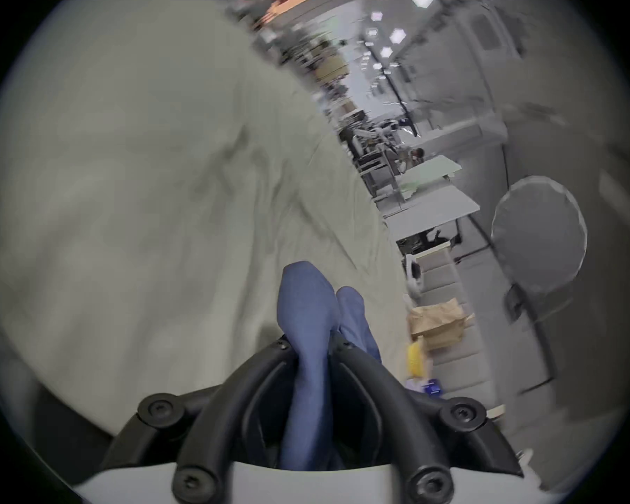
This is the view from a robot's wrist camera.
am i right that pixel <233, 259> is further from camera than pixel <341, 249>
(yes/no)
=> no
Which of pixel <373, 213> and pixel <208, 328> is at the greater distance from the camera?
=> pixel <373, 213>
Pixel <266, 196> is less than 190mm from camera, true? (yes/no)
=> no
Pixel <209, 334> is it farther from camera than pixel <453, 157>? (yes/no)
=> no
For the log: distance between pixel <341, 249> and pixel <266, 196> in millimeters?
=> 214mm
Can you estimate how far pixel <209, 334> is from pixel <233, 259> in millimeters?
=> 69mm
